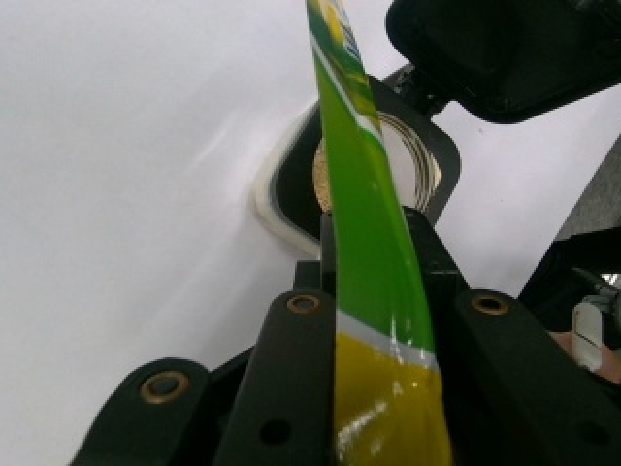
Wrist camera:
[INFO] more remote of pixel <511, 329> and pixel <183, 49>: Pixel <183, 49>
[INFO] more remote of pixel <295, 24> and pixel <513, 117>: Pixel <295, 24>
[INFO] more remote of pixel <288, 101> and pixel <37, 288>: Pixel <288, 101>
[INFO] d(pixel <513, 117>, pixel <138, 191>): 19.0 cm
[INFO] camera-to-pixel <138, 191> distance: 23.3 cm
